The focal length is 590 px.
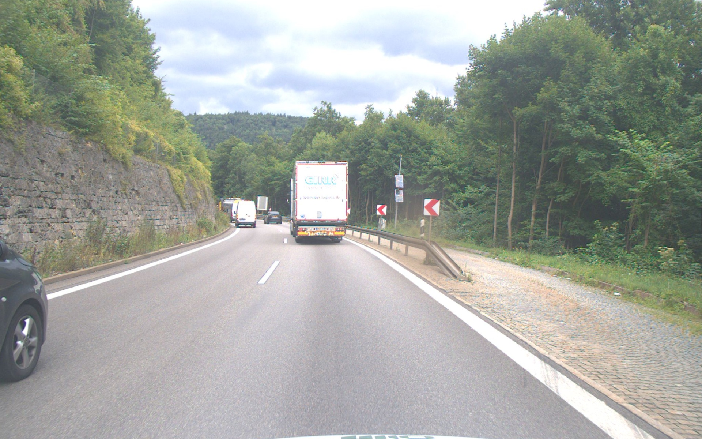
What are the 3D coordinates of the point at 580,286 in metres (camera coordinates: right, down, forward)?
(6.58, 1.98, 17.38)

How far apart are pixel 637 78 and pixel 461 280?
2092 centimetres

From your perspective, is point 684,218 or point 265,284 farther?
point 684,218

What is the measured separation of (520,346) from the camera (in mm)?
7035

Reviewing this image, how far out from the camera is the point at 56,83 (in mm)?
20121

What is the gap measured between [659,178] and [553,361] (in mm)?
18960

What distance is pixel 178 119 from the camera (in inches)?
1527

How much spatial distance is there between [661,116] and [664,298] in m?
17.9

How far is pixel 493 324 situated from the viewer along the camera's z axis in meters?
8.36

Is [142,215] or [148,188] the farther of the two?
[148,188]

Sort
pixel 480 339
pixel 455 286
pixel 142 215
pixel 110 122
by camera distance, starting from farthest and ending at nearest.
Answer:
pixel 142 215 > pixel 110 122 > pixel 455 286 > pixel 480 339

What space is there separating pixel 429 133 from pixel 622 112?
4010 centimetres

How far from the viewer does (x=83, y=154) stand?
1923 centimetres

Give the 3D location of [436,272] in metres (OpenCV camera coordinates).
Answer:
(2.20, 1.49, 16.34)

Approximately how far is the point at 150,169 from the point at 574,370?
25075 millimetres

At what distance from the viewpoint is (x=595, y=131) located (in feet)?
92.9

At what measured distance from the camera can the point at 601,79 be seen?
30.7 metres

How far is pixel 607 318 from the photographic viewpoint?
10.4m

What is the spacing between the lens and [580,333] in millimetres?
8499

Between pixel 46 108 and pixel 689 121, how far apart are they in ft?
91.7

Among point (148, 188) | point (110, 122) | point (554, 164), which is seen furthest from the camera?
point (554, 164)

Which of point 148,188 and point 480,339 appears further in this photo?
point 148,188

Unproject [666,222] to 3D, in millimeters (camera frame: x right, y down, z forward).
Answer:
(14727, 292, 28060)
